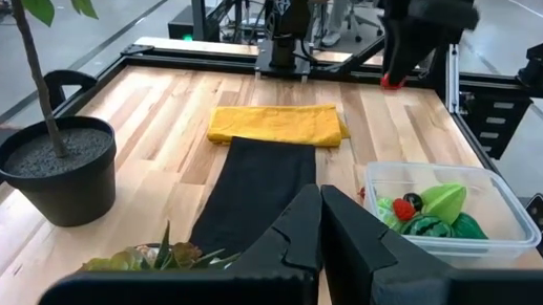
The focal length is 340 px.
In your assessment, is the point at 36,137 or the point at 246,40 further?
the point at 246,40

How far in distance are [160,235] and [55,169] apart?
5.52 inches

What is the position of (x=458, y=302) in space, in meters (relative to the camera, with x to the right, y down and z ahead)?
(0.020, 0.016, 0.035)

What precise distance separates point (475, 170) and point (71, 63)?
308.0 centimetres

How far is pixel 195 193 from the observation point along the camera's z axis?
0.491 metres

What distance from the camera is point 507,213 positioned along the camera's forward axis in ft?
1.234

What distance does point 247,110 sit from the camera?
0.653m

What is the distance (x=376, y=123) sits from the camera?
2.138 ft

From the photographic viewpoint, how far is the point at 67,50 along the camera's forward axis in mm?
2948

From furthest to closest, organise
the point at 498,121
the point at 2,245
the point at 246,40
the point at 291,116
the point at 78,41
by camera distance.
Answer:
the point at 78,41 > the point at 246,40 > the point at 498,121 > the point at 291,116 > the point at 2,245

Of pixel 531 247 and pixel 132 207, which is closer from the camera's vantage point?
pixel 531 247

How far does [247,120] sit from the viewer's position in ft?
2.061

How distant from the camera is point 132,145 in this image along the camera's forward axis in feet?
1.882

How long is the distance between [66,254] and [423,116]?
2.094 feet

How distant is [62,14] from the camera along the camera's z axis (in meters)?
3.683

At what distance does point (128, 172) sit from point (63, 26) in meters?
3.606

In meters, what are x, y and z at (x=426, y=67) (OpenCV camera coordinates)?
(0.378, -0.206, 0.795)

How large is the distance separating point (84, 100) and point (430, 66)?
75.2 centimetres

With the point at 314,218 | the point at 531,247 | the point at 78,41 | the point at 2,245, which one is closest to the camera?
the point at 314,218

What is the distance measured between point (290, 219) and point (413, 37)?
311 millimetres

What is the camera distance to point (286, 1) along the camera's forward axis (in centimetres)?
70.6

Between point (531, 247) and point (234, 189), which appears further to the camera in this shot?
point (234, 189)

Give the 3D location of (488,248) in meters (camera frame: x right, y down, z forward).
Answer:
(0.216, 0.096, 0.324)
